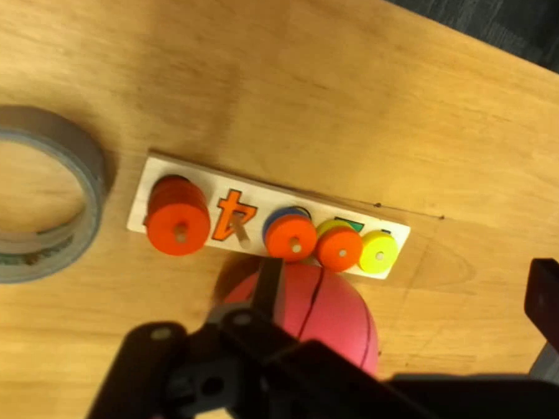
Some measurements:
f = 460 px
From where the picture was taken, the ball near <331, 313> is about 28.8 centimetres away.
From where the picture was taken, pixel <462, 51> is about 32.9 centimetres away.
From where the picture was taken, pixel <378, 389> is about 8.2 centimetres away.
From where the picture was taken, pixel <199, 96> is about 29.7 centimetres away.
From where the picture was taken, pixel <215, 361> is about 11.3 centimetres away.
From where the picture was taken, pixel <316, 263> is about 35.1 centimetres away.
